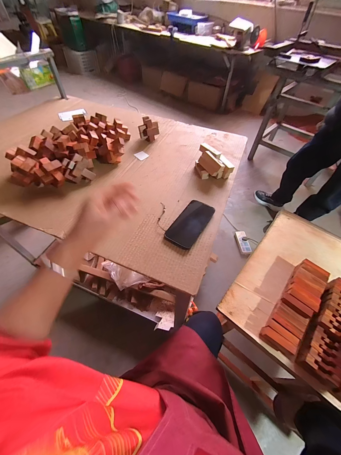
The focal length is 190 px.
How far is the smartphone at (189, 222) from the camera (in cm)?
51.1
